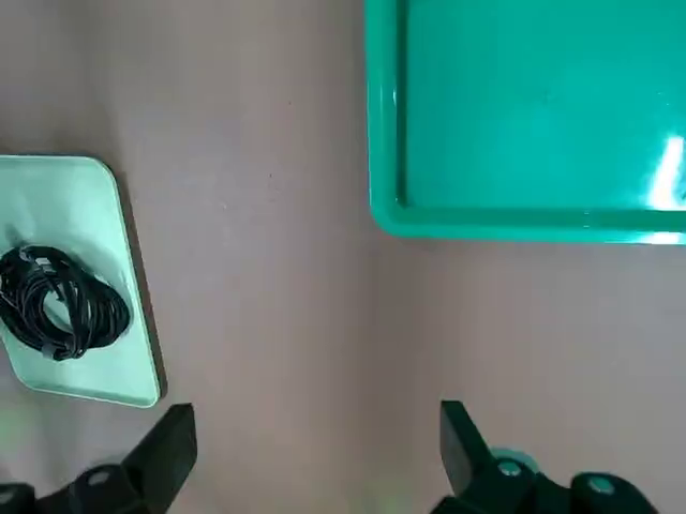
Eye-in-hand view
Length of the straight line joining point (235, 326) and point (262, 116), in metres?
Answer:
approximately 0.274 metres
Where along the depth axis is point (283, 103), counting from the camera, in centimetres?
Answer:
approximately 43.6 centimetres
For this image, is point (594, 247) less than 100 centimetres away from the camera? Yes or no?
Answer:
yes
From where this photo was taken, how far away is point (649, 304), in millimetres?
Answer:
approximately 425 millimetres
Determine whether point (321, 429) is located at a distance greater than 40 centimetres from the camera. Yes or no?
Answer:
yes
